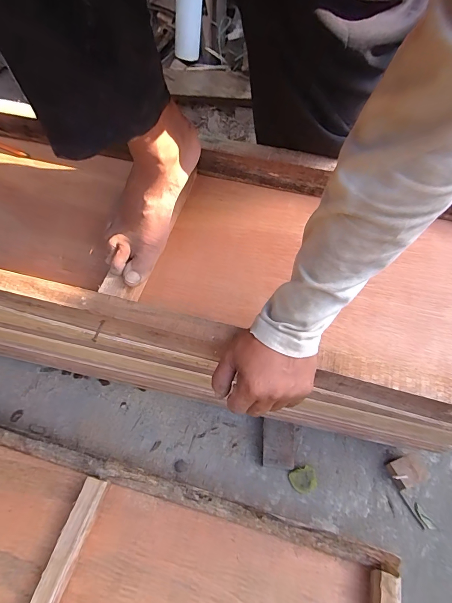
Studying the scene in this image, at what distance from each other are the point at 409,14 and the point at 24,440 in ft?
3.140

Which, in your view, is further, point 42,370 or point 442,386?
point 42,370

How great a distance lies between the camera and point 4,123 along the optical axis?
0.669 m

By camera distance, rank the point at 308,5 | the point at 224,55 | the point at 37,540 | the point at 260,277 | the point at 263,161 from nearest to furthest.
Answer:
the point at 308,5 < the point at 260,277 < the point at 263,161 < the point at 37,540 < the point at 224,55

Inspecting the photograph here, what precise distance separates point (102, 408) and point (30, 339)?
26.9 cm

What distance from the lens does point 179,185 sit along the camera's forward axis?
47.1cm

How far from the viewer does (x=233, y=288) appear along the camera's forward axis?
53.0cm

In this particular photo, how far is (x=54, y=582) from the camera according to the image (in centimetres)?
57.8

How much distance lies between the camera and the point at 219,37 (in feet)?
4.015

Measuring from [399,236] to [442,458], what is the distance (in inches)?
28.99

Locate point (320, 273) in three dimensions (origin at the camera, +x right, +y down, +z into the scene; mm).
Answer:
(89, -26, 312)

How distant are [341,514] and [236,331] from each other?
1.844ft

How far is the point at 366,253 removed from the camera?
28.9cm

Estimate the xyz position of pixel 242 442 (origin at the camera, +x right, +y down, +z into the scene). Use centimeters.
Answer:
(3.8, 33.4, 78.2)

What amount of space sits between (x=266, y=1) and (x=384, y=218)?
259mm

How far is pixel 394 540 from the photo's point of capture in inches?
26.62

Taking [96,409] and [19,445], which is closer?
[19,445]

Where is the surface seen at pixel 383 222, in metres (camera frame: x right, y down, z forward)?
(0.124, -0.062, 0.263)

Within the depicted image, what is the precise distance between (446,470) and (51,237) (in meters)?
0.960

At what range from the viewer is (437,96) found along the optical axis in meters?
0.191

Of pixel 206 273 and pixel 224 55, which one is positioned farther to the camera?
pixel 224 55

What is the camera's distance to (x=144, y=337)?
0.460 metres

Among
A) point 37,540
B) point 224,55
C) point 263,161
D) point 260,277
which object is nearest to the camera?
point 260,277
